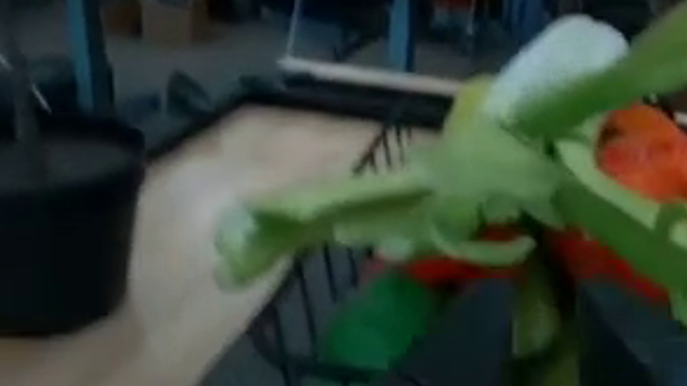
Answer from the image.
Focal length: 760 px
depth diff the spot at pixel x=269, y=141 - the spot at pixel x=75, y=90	-237 centimeters
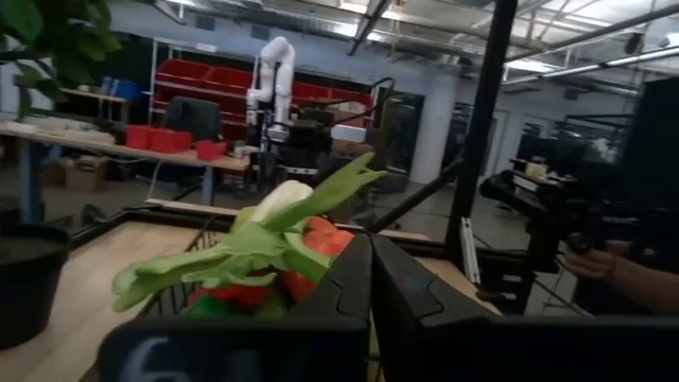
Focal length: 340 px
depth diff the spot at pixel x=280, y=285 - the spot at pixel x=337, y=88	-445 centimeters
